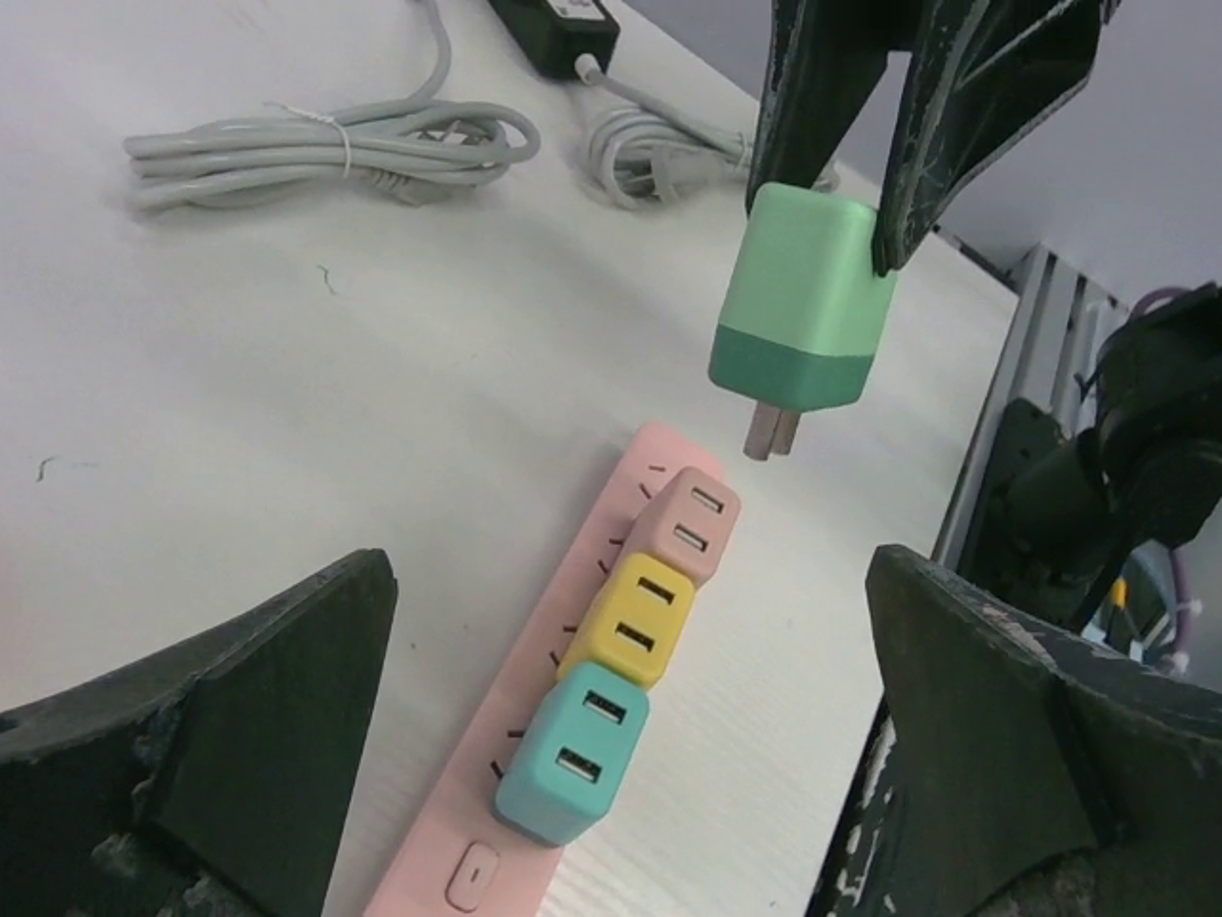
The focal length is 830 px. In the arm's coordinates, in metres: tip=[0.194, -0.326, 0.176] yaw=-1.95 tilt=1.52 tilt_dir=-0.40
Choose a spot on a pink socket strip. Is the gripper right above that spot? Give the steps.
Pink socket strip: at (468, 868)
Going straight down, the gripper lands at: (468, 768)
Gap right in the image: about 0.003 m
Gap up in the image: about -0.028 m
Image right, in the arm's axes = (cos(yaw), sin(yaw)) = (cos(-1.95), sin(-1.95)) = (-0.370, -0.929)
Image up, in the arm's axes = (-sin(yaw), cos(yaw)) = (0.929, -0.370)
Move = gap right * image right + gap up * image up = 0.003 * (-0.370, -0.929) + (-0.028) * (0.929, -0.370) = (-0.027, 0.008) m
Goal = tip + move = (0.194, -0.326) + (-0.027, 0.008) = (0.167, -0.318) m
Length of the move = sqrt((-0.027)^2 + 0.008^2) = 0.028 m
Lined up (within 0.02 m)? 0.028 >= 0.02, so no
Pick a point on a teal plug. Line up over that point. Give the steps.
Teal plug: at (810, 297)
Going straight down, the gripper lands at: (468, 768)
Gap right in the image: about 0.030 m
Gap up in the image: about 0.055 m
Image right, in the arm's axes = (cos(yaw), sin(yaw)) = (cos(-1.95), sin(-1.95)) = (-0.370, -0.929)
Image up, in the arm's axes = (-sin(yaw), cos(yaw)) = (0.929, -0.370)
Move = gap right * image right + gap up * image up = 0.030 * (-0.370, -0.929) + 0.055 * (0.929, -0.370) = (0.040, -0.048) m
Goal = tip + move = (0.194, -0.326) + (0.040, -0.048) = (0.234, -0.374) m
Length of the move = sqrt(0.040^2 + (-0.048)^2) = 0.062 m
Lined up to begin with (within 0.02 m)? 0.062 >= 0.02, so no
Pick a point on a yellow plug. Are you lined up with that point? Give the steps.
Yellow plug: at (636, 616)
Going straight down, the gripper lands at: (468, 768)
Gap right in the image: about 0.037 m
Gap up in the image: about 0.036 m
Image right, in the arm's axes = (cos(yaw), sin(yaw)) = (cos(-1.95), sin(-1.95)) = (-0.370, -0.929)
Image up, in the arm's axes = (-sin(yaw), cos(yaw)) = (0.929, -0.370)
Move = gap right * image right + gap up * image up = 0.037 * (-0.370, -0.929) + 0.036 * (0.929, -0.370) = (0.020, -0.048) m
Goal = tip + move = (0.194, -0.326) + (0.020, -0.048) = (0.214, -0.374) m
Length of the move = sqrt(0.020^2 + (-0.048)^2) = 0.052 m
Lined up (within 0.02 m)? 0.052 >= 0.02, so no
